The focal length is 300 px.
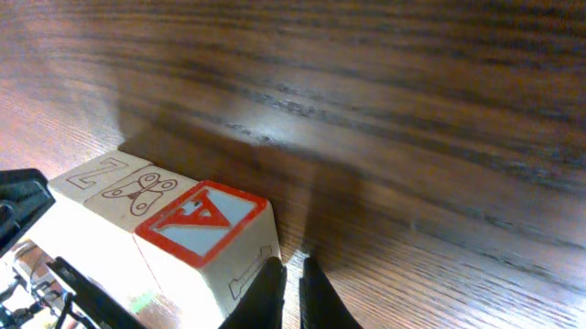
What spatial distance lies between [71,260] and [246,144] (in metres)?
0.47

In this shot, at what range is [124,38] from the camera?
94 millimetres

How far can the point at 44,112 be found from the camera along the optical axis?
0.558ft

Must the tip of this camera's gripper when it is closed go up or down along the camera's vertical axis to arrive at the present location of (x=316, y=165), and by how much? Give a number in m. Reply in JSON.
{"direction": "up", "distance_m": 0.034}

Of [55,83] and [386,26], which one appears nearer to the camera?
[386,26]

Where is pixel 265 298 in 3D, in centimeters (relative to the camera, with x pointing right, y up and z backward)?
(-0.5, -3.0, -6.6)

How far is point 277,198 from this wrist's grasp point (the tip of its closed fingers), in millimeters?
25

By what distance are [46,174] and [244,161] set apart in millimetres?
245

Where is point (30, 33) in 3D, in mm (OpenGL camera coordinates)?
(-114, 57, -130)

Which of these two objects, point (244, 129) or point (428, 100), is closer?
point (428, 100)

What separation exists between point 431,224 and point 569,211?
0.02 m

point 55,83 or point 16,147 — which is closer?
point 55,83

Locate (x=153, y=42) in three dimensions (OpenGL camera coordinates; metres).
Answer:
(-0.040, 0.036, -0.087)

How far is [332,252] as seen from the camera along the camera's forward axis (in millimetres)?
88

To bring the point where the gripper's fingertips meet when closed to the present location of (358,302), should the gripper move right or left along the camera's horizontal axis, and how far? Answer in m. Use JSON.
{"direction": "right", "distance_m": 0.021}

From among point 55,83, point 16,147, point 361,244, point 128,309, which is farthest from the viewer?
point 128,309

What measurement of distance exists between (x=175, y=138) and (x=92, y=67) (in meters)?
0.05

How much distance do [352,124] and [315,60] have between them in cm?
1.5

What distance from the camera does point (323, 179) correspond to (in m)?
0.08

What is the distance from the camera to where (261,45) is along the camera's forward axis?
2.62 inches

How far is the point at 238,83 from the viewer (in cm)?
7.6

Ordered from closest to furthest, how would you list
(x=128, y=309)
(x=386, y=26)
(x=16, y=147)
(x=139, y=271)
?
(x=386, y=26) → (x=139, y=271) → (x=16, y=147) → (x=128, y=309)

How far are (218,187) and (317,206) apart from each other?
0.119 feet

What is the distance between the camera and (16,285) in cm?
191.8

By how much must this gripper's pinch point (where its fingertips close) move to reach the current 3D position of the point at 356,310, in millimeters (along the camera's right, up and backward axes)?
(22, -13, -1)

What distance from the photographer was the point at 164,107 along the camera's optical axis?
10.0 cm

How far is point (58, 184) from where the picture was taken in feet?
0.37
